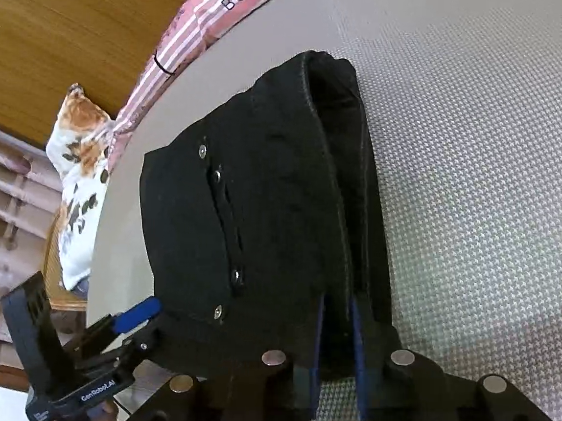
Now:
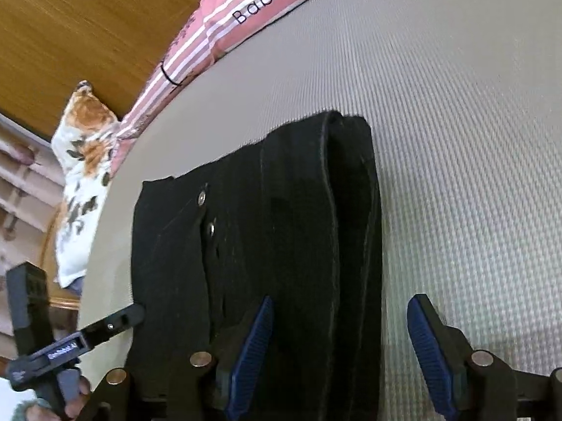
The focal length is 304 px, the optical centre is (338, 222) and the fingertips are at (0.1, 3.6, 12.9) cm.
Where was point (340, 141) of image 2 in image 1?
[323, 77]
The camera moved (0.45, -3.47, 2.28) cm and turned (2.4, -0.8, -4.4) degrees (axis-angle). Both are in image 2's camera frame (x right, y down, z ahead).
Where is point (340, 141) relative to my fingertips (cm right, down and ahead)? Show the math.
In image 1: (323, 77)
Lens distortion: too large to triangulate
Depth by eye: about 14.9 cm
Right of the camera = (x - centre x) * depth / focal length = (340 - 338) * 14.9 / 304 = 0.1 cm
Down from the camera = (y - centre y) * depth / focal length = (141 - 222) * 14.9 / 304 = -4.0 cm
Offset = (right, down, depth) - fingertips = (0.1, -4.0, 14.9) - (0.1, 3.6, 12.9) = (0.0, -7.6, 2.0) cm
Is that point where the fingertips would close? no
